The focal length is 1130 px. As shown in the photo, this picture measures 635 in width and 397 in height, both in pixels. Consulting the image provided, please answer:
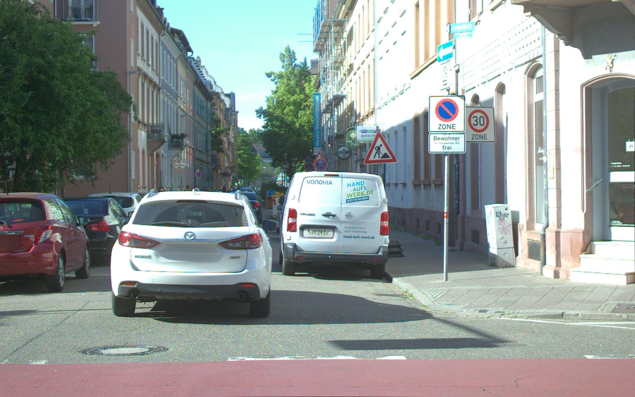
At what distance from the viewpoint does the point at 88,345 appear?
10.7 m

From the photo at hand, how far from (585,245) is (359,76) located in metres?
47.0

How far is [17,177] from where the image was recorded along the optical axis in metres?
38.1

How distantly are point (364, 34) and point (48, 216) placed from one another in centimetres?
4466

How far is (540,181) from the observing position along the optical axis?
65.6 ft

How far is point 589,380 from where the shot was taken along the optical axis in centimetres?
843

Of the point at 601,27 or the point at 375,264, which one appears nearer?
the point at 601,27

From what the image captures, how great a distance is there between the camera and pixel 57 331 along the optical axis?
11.7 metres

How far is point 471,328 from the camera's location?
1229cm

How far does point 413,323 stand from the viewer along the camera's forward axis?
12.9m

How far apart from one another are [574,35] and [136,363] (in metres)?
10.2

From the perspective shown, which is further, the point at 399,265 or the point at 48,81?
the point at 48,81

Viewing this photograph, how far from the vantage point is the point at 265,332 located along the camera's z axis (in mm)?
11639

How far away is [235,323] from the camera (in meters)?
12.4

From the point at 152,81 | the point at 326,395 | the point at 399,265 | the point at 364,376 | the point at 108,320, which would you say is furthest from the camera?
the point at 152,81

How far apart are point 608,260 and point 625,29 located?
3.38 metres

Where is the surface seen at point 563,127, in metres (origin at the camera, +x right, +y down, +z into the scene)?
(3.82, -1.03, 17.50)

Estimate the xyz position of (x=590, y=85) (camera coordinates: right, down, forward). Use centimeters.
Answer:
(416, -164, 1714)

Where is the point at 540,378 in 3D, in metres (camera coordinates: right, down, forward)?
(1.69, 1.38, 8.52)

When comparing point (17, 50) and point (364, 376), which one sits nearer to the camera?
point (364, 376)

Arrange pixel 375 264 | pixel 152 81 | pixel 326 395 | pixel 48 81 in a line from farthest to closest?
pixel 152 81 > pixel 48 81 > pixel 375 264 > pixel 326 395

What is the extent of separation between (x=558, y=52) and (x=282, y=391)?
11318 millimetres

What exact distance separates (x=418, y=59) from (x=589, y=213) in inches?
797
